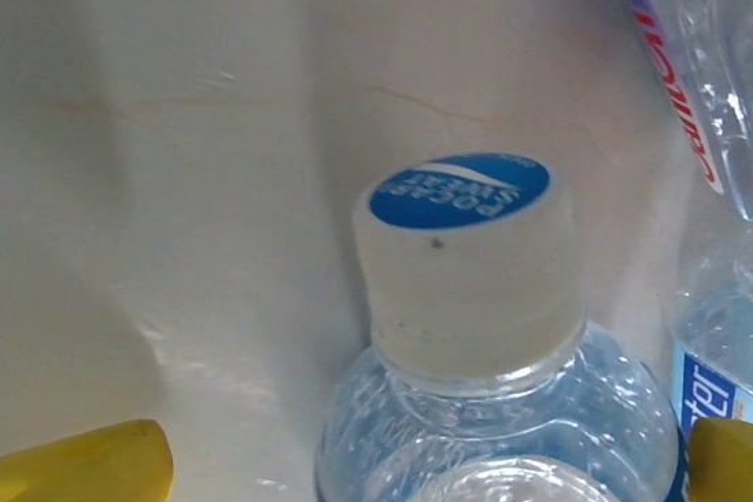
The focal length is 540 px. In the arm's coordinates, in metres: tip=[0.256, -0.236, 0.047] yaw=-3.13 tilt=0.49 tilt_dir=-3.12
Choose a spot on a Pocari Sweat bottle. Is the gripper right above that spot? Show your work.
Pocari Sweat bottle: at (498, 443)
Spot straight below the gripper: (424, 445)
Gap right in the image ≈ 0.008 m
Gap up in the image ≈ 0.007 m
Image right, in the arm's axes = (cos(yaw), sin(yaw)) = (cos(-3.13), sin(-3.13)) = (-1.000, -0.012)
Image up, in the arm's axes = (-sin(yaw), cos(yaw)) = (0.012, -1.000)
Move = gap right · image right + gap up · image up = 0.008 · (-1.000, -0.012) + 0.007 · (0.012, -1.000) = (-0.008, -0.007) m
Target = tip + move = (0.256, -0.236) + (-0.008, -0.007) = (0.248, -0.243) m
Length of the move = √((-0.008)² + (-0.007)²) = 0.011 m
Lined up (within 0.02 m)? 0.011 < 0.02, so yes
